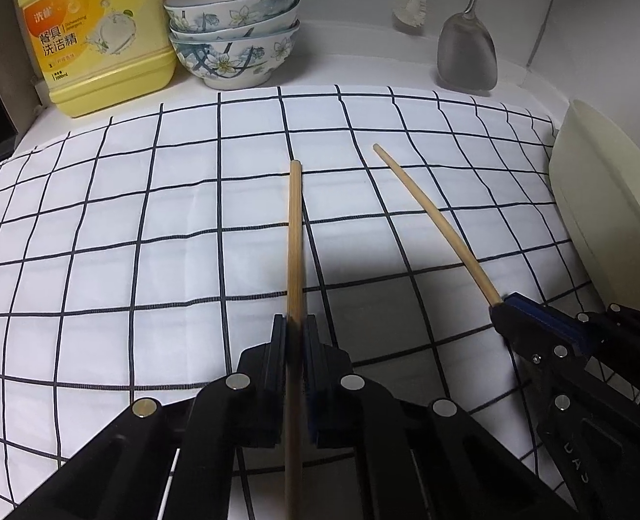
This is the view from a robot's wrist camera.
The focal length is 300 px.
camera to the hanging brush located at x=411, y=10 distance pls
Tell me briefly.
In camera coordinates, the hanging brush located at x=411, y=10 has a depth of 25.2 centimetres.
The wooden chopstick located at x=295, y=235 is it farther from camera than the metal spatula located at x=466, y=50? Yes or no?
no
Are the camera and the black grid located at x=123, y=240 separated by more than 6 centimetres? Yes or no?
yes
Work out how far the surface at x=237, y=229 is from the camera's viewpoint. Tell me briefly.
From where the picture was taken, the surface at x=237, y=229 is about 15.1 centimetres away.
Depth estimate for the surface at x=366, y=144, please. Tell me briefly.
From where the picture was taken, the surface at x=366, y=144 is about 19.9 centimetres away.
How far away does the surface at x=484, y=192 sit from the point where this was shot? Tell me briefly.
From the lens, the surface at x=484, y=192 is about 19.4 centimetres away.
